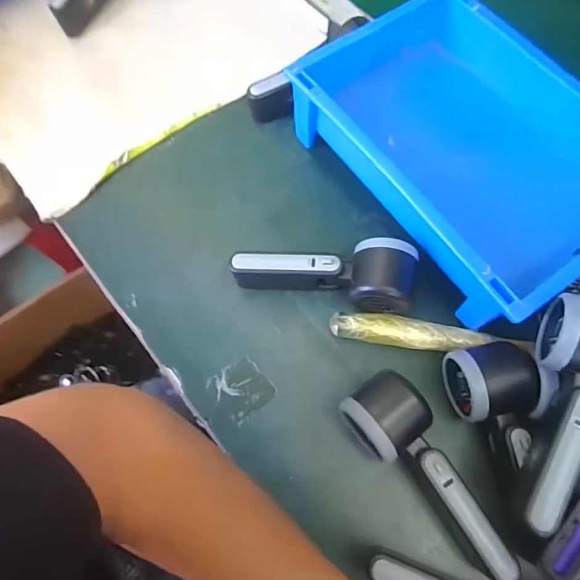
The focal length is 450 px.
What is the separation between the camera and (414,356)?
1.317 feet

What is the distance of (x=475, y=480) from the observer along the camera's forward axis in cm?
37.0

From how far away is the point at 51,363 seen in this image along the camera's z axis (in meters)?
1.00

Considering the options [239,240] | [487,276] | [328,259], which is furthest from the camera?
[239,240]

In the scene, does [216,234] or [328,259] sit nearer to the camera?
[328,259]

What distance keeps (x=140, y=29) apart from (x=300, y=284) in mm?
426

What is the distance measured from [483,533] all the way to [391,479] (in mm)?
76

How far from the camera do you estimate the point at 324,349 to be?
1.355 feet

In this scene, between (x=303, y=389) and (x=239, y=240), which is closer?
(x=303, y=389)

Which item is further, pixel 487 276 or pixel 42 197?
pixel 42 197

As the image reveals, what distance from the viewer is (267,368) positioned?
0.41 m

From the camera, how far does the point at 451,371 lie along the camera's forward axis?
38.8 cm

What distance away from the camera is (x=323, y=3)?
0.56 m

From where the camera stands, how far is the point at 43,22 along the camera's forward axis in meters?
0.55

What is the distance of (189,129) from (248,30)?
0.628 ft

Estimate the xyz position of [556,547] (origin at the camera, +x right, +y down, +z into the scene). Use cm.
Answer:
(17.1, 16.6, 28.7)

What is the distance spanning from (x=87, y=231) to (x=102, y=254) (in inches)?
1.36

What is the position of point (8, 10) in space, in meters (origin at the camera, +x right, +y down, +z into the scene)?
(-0.349, -0.346, 0.552)

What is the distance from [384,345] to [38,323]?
834mm

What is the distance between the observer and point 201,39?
0.59 m

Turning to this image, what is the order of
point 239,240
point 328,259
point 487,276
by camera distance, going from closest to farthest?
point 487,276 → point 328,259 → point 239,240

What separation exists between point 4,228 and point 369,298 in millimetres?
701

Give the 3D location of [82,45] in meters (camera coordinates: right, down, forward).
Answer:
(-0.261, -0.308, 0.562)
